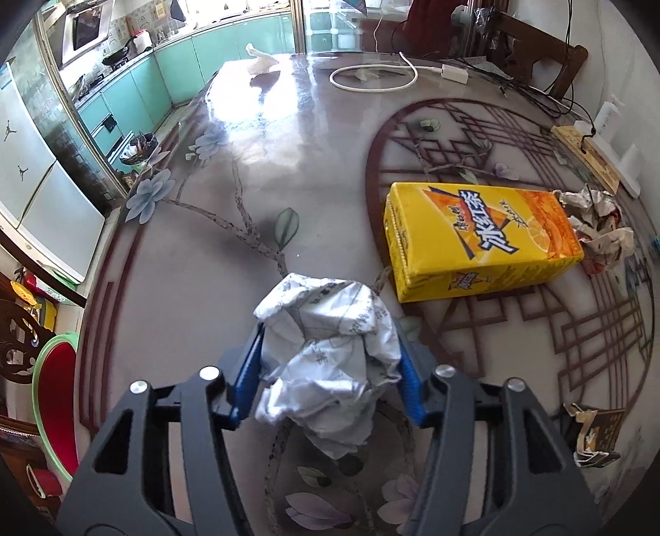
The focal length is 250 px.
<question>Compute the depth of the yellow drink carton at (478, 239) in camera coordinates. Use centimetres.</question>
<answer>It's about 10.8 centimetres away.</answer>
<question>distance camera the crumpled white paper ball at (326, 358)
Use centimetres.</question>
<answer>Maybe 8.2 centimetres.</answer>
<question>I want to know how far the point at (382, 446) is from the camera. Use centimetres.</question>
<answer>The camera is 9.7 centimetres from the point at (382, 446).</answer>
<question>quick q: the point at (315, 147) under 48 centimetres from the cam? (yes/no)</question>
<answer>Yes.</answer>
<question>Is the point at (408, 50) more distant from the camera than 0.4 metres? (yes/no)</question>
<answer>Yes.</answer>
